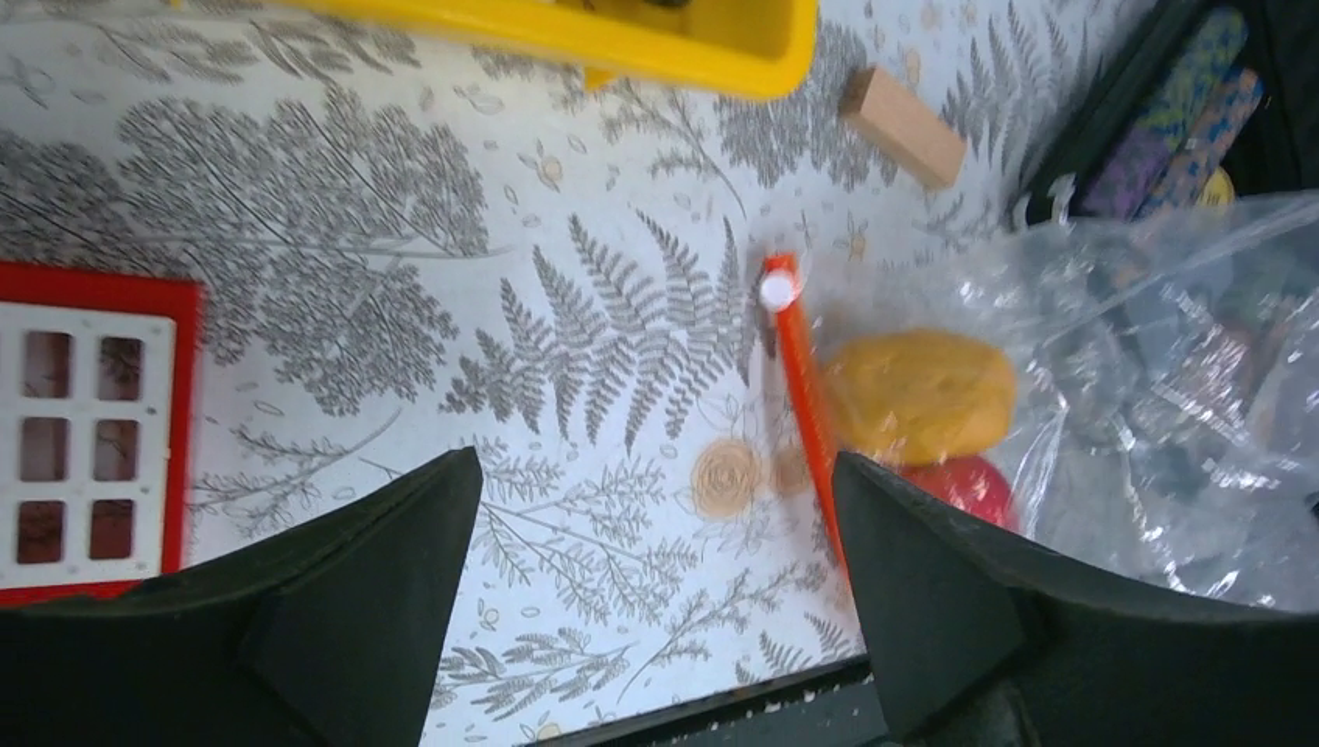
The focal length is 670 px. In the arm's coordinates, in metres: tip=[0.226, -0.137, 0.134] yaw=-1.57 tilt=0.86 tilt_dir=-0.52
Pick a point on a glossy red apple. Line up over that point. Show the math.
Glossy red apple: pixel (963, 481)
Where the gripper would land: (493, 385)
Gap right in the image ~ 0.206 m
Gap up in the image ~ -0.054 m
Image right, in the arm's axes = (cos(yaw), sin(yaw)) = (cos(-1.57), sin(-1.57)) = (0.001, -1.000)
Image up, in the arm's axes = (-sin(yaw), cos(yaw)) = (1.000, 0.001)
Move = gap right * image right + gap up * image up = 0.206 * (0.001, -1.000) + (-0.054) * (1.000, 0.001) = (-0.054, -0.206) m
Goal = tip + move = (0.226, -0.137) + (-0.054, -0.206) = (0.172, -0.343) m
Distance to move = sqrt((-0.054)**2 + (-0.206)**2) = 0.213 m
Already lined up (within 0.02 m)? 0.213 >= 0.02, so no
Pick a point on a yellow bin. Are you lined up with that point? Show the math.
Yellow bin: pixel (730, 47)
Where the gripper would land: (493, 385)
Gap right in the image ~ 0.074 m
Gap up in the image ~ 0.120 m
Image right, in the arm's axes = (cos(yaw), sin(yaw)) = (cos(-1.57), sin(-1.57)) = (0.001, -1.000)
Image up, in the arm's axes = (-sin(yaw), cos(yaw)) = (1.000, 0.001)
Move = gap right * image right + gap up * image up = 0.074 * (0.001, -1.000) + 0.120 * (1.000, 0.001) = (0.120, -0.074) m
Goal = tip + move = (0.226, -0.137) + (0.120, -0.074) = (0.346, -0.211) m
Distance to move = sqrt(0.120**2 + (-0.074)**2) = 0.141 m
Lined up (within 0.02 m)? 0.141 >= 0.02, so no
